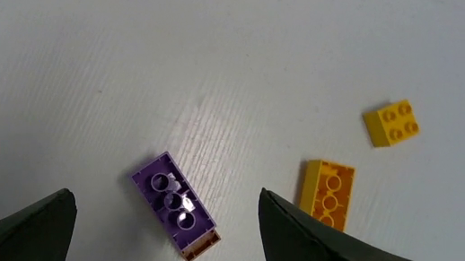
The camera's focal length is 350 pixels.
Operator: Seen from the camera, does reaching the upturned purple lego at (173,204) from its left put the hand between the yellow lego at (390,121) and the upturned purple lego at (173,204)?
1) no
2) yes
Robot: 1) no
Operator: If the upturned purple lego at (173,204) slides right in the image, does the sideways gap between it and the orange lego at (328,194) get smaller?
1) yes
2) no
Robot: 1) yes
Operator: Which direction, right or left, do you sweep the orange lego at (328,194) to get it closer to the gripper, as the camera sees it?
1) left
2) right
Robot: 1) left
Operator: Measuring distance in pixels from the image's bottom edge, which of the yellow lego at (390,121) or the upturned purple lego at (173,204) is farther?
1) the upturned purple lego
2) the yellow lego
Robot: 2) the yellow lego
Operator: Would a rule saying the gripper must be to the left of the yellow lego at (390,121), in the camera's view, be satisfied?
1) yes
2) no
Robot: 1) yes
